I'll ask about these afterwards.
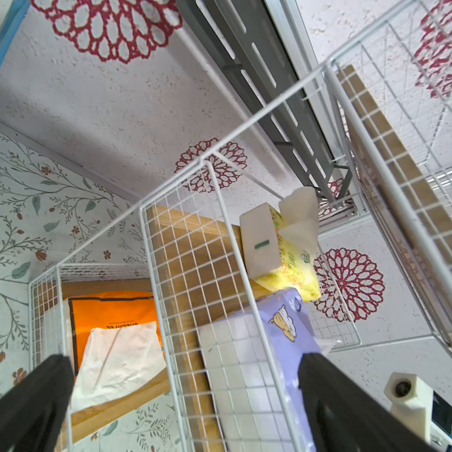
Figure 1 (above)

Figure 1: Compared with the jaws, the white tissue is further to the left in the image.
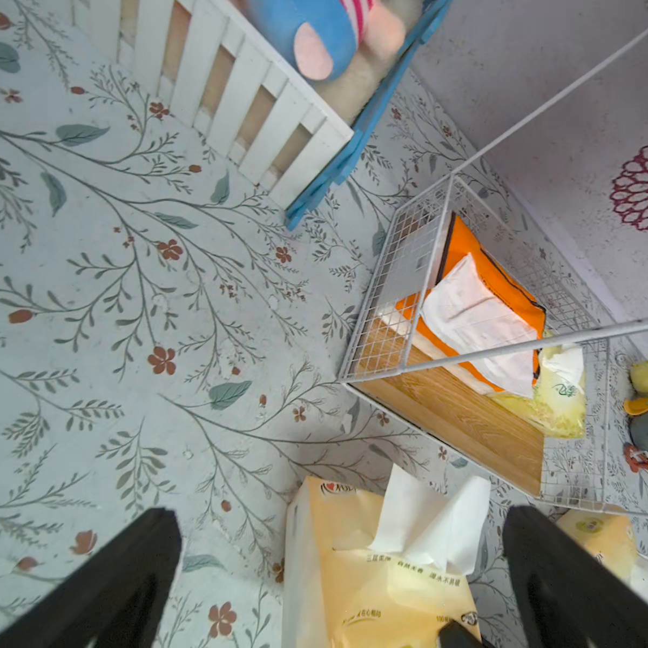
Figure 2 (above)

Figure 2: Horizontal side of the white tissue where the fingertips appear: left
